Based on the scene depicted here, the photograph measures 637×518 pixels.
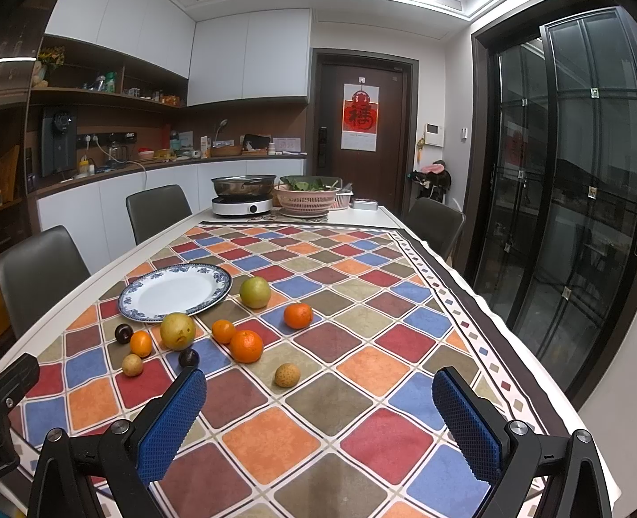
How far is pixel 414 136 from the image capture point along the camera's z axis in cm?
223.5

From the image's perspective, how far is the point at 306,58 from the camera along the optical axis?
5.731 feet

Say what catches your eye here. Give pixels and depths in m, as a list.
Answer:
- yellow pear (176,331): 0.291 m
- green apple (254,292): 0.397 m
- blue-rimmed white plate (176,290): 0.453 m

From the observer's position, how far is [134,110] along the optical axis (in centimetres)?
153.1

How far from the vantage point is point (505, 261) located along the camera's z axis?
5.077ft

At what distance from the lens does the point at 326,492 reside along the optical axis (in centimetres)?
15.7

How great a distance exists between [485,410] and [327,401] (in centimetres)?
21.5

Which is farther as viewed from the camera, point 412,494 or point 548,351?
point 548,351

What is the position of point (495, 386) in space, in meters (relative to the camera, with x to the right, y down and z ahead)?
(0.220, 0.151, 0.261)

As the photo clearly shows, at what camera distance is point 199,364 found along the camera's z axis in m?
0.290

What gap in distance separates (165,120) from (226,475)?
2.706m

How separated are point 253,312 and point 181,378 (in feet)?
1.067

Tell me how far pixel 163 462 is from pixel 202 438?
179 mm

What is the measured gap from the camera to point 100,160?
49.90 inches

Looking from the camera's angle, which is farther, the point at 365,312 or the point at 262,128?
the point at 262,128

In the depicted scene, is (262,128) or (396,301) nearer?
(396,301)

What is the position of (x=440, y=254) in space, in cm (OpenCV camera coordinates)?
(37.6, -1.9, 79.0)

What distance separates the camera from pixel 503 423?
59 millimetres
